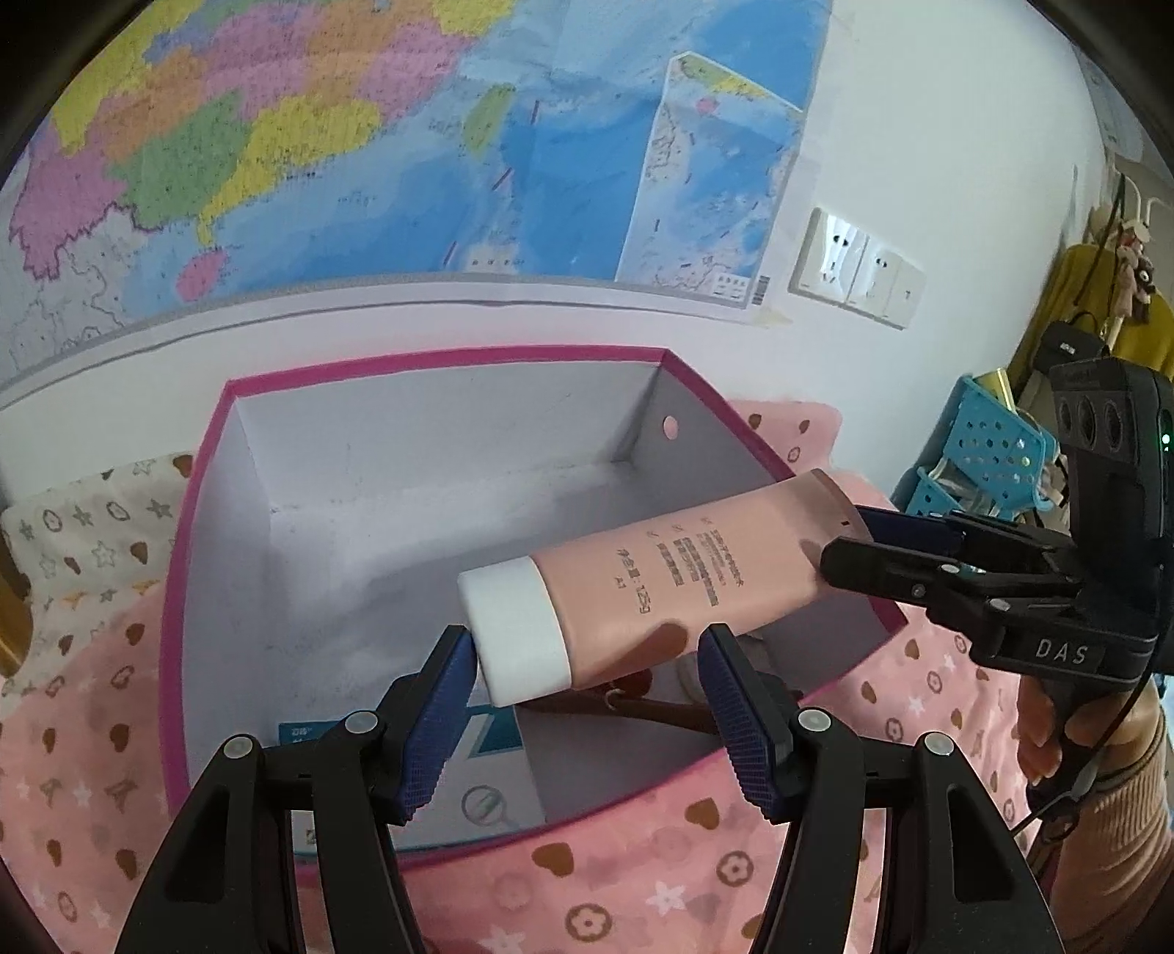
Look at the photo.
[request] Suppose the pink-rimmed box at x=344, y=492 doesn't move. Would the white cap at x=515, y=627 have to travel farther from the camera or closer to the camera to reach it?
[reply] farther
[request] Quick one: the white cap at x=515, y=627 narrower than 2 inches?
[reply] yep
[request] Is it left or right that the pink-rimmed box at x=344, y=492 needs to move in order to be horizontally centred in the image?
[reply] right
